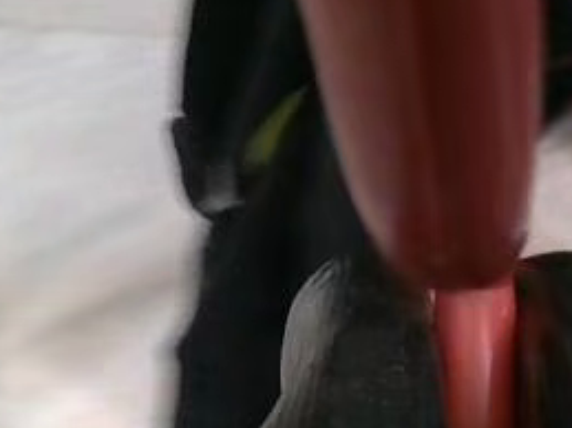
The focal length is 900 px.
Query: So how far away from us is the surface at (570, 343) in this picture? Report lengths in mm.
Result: approximately 67 millimeters
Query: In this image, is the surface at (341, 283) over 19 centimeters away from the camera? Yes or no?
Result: no
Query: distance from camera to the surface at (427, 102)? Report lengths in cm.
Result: approximately 6.5 centimeters
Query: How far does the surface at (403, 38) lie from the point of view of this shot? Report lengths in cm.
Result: approximately 6.2 centimeters
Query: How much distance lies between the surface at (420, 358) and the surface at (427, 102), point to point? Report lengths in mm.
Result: approximately 20 millimeters
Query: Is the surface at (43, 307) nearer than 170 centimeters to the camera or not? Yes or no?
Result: yes
